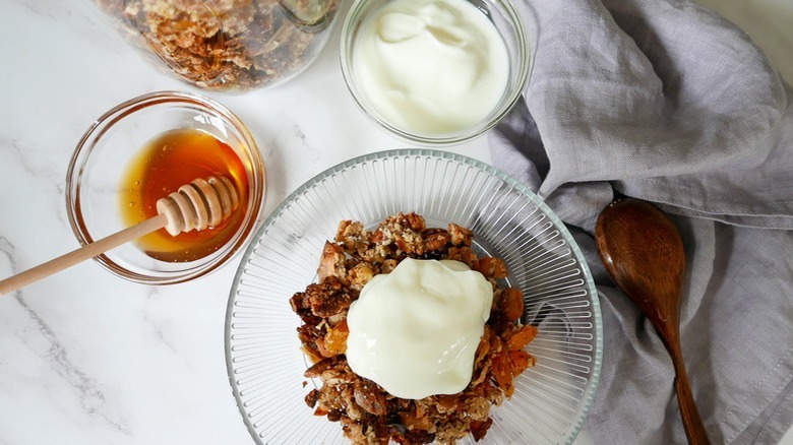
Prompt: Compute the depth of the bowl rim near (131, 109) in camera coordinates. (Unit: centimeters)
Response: 45.4

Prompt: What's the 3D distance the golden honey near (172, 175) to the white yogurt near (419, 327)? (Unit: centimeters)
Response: 16.5

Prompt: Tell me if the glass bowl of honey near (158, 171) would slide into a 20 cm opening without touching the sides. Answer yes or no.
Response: Yes

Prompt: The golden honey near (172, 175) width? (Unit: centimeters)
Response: 6.8

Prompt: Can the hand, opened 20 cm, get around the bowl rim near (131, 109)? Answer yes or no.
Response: Yes

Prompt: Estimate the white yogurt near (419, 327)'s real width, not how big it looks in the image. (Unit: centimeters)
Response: 7.0

